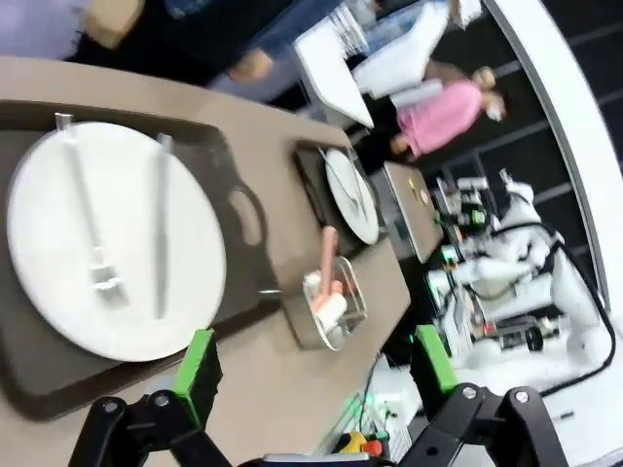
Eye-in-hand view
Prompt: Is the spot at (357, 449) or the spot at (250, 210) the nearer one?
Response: spot at (250, 210)

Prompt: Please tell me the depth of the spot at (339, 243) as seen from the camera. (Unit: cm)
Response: 77.3

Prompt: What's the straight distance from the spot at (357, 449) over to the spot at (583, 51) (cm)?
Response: 454.4

